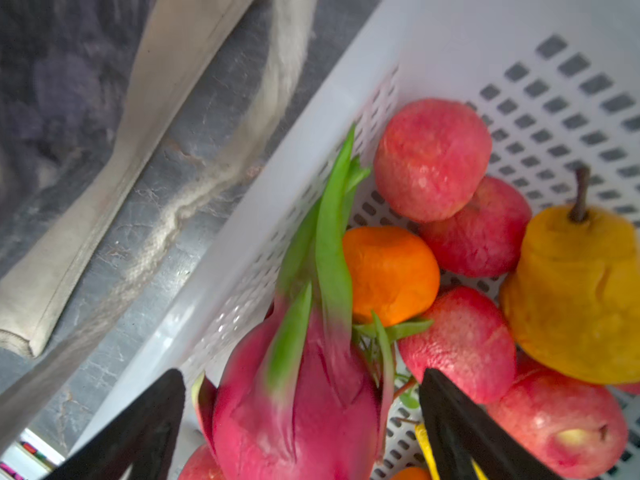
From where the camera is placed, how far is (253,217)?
94mm

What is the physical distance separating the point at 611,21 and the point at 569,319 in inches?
4.28

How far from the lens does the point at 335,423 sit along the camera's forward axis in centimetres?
10.5

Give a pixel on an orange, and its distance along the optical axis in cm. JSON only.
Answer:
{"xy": [391, 274], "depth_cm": 13.8}

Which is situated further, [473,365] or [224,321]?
[473,365]

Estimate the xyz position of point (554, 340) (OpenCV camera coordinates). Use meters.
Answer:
(0.110, 0.044, 0.137)

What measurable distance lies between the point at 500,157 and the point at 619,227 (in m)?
0.058

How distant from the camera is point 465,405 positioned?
0.079 m

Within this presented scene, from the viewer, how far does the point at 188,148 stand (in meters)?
0.186

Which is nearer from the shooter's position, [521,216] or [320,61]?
[521,216]

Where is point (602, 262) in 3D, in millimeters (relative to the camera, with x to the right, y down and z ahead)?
(112, 8, 116)

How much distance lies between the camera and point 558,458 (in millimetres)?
160

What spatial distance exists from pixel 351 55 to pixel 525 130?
100 mm

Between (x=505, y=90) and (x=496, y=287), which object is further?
(x=496, y=287)

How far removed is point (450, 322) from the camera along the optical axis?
149mm

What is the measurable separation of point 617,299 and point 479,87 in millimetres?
101

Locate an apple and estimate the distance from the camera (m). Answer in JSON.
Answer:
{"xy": [457, 345], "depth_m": 0.146}

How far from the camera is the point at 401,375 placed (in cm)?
19.3

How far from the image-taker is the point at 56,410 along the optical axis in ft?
0.694
